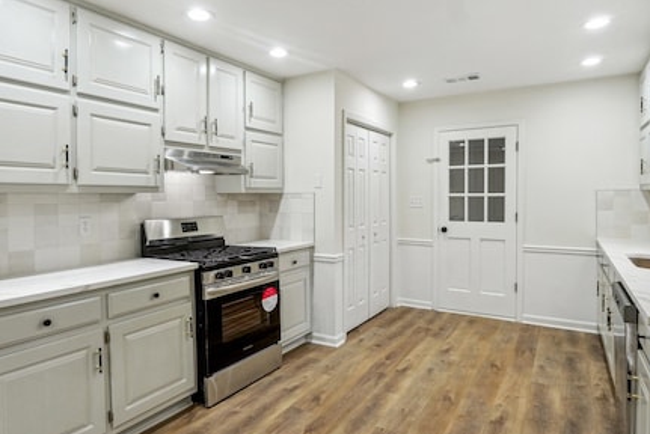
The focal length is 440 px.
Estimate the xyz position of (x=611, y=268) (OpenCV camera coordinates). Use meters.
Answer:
(1.91, 0.34, 2.97)

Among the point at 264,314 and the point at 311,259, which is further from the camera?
the point at 311,259

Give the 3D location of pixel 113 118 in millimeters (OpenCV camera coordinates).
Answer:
(-1257, -590, 2533)

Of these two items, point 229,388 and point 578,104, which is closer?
point 229,388

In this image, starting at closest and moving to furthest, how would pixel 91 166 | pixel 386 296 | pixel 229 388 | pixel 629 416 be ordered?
pixel 629 416 < pixel 91 166 < pixel 229 388 < pixel 386 296

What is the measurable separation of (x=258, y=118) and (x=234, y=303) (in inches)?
63.5

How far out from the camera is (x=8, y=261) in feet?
7.68

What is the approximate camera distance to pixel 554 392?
304cm

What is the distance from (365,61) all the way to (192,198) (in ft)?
5.94

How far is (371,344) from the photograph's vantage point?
13.0ft

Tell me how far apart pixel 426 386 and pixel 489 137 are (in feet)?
8.99

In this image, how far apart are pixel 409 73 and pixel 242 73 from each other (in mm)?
1499

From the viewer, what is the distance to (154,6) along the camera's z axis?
2.47 m

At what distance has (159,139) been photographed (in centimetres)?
282

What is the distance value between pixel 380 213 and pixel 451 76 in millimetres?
1593

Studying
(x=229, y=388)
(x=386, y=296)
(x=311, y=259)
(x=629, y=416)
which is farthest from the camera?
(x=386, y=296)

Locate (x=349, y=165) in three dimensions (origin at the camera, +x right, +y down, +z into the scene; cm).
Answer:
(22, -49, 407)

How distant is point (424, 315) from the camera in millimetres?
4837

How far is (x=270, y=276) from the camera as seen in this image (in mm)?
3326

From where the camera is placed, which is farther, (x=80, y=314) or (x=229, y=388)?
(x=229, y=388)

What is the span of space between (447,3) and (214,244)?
2.40m

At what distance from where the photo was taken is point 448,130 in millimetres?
4831

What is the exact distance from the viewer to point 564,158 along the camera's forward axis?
4322 millimetres
